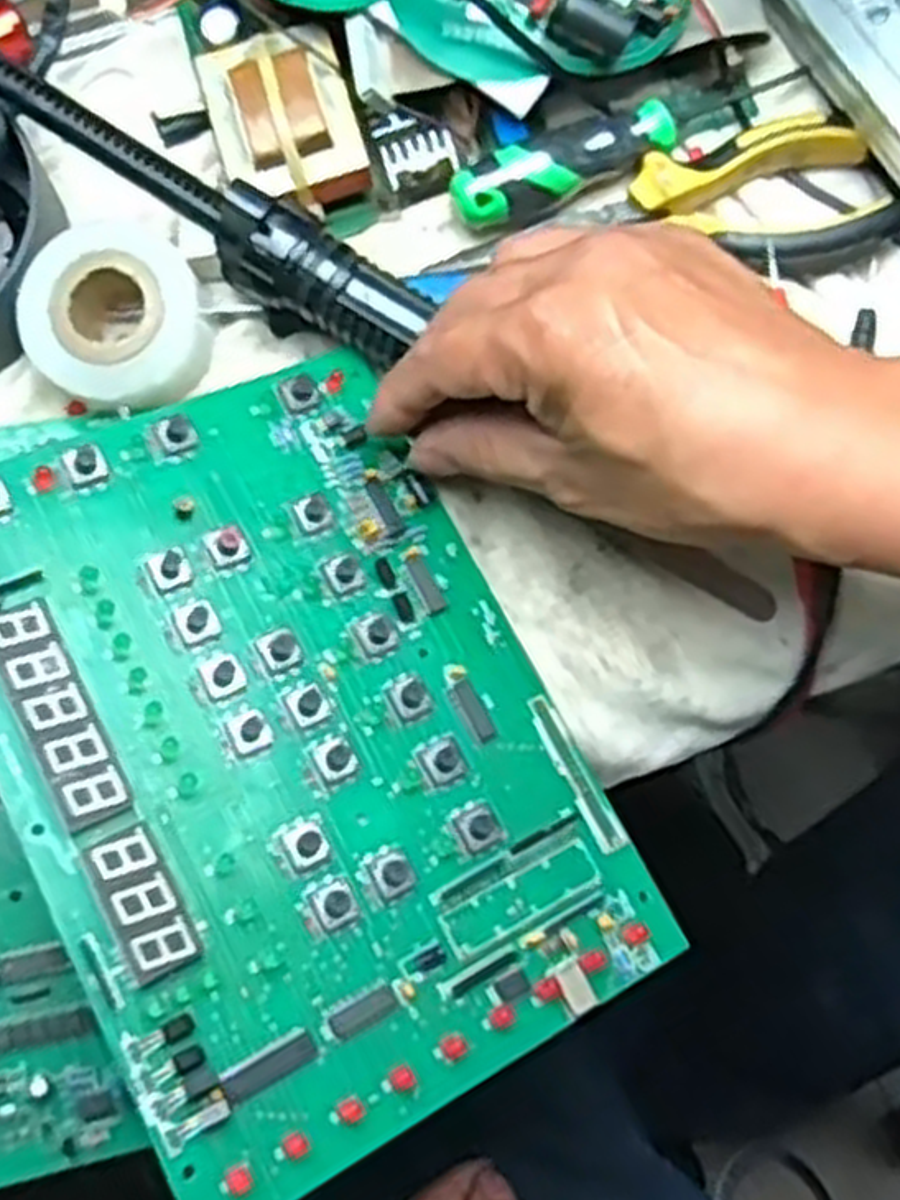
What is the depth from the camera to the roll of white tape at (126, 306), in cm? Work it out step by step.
Opposite edges: (16, 326), (211, 326)
Actual size across the line of sight: about 6.5 cm
Size in the image = 211 - 16 = 195 px
Focal length: about 1280 px
Depth = focal length * actual size / size in the image = 1280 * 6.5 / 195 = 42.7 cm
